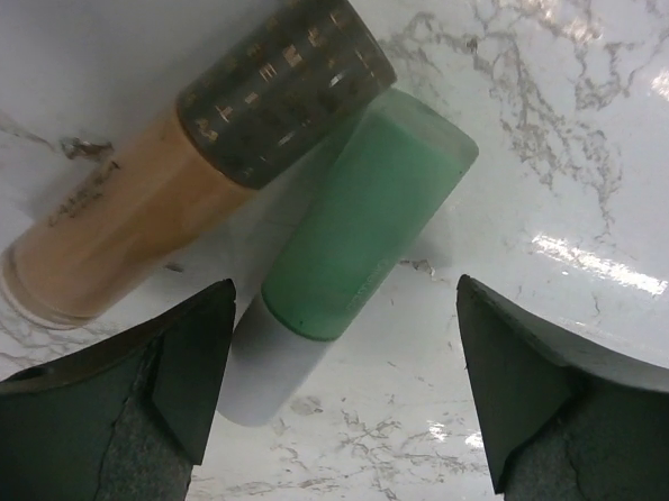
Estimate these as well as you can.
Looking at a see-through print of this image from behind, is the marble at (564,65) to the left or right of the mint-green tube at (405,157)?
left
Splitting the image with a vertical line between the mint-green tube at (405,157) and the marble at (564,65), is the marble at (564,65) in the left or right part?
right
